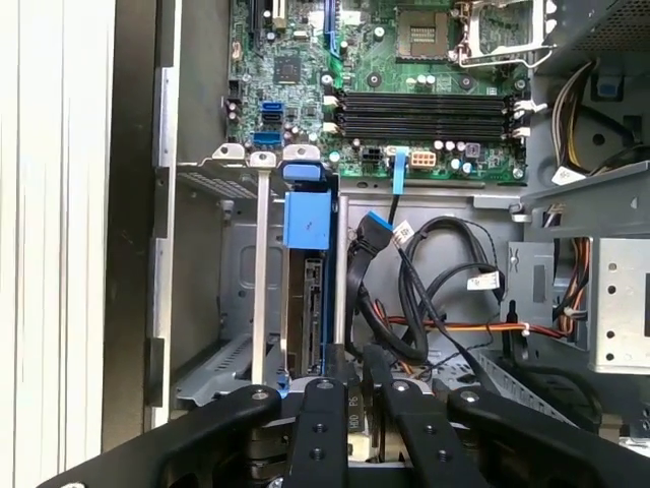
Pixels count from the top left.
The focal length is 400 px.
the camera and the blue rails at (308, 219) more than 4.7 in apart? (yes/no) Yes.
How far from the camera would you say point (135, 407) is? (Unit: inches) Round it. About 7 in.
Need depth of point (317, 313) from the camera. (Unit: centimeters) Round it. About 19 cm.
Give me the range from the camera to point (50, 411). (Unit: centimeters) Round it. About 36 cm.
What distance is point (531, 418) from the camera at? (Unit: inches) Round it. About 4 in.
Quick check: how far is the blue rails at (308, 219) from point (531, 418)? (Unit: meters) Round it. About 0.12 m.
